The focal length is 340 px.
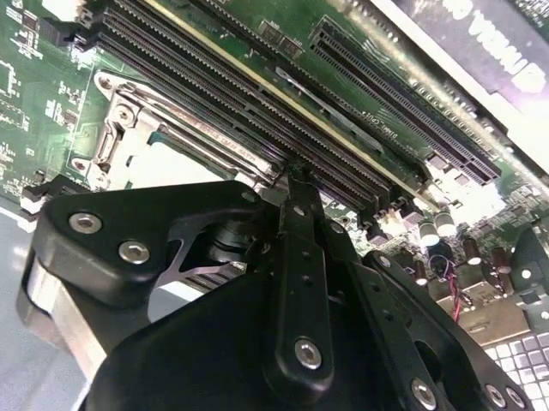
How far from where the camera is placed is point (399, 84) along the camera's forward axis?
115 millimetres

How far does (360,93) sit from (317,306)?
0.086 meters

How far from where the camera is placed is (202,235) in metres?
0.106

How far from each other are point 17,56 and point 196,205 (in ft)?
0.376

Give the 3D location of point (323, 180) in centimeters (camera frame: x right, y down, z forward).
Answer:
(2.3, -1.1, 15.4)

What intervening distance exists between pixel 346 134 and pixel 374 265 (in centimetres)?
5.4

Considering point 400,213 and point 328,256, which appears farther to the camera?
point 400,213

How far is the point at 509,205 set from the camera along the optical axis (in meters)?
0.151

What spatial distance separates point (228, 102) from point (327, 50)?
0.147 ft

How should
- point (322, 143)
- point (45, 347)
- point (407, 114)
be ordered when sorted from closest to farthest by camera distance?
point (407, 114)
point (322, 143)
point (45, 347)

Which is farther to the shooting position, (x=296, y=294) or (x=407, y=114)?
(x=407, y=114)

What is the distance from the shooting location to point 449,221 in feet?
0.507

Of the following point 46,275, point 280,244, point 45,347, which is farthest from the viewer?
point 45,347

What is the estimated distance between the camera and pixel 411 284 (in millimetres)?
110

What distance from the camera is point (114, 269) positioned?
65 millimetres

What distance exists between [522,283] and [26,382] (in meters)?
0.245

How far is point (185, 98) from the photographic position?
0.454 ft

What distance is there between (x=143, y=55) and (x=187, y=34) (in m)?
0.021

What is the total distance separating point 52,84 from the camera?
0.146 m

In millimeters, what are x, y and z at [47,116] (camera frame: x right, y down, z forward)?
(-106, -41, 158)

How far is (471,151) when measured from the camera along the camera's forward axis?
12.6cm

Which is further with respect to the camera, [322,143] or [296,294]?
[322,143]

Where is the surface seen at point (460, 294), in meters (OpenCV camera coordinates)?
(0.097, 0.047, 0.174)
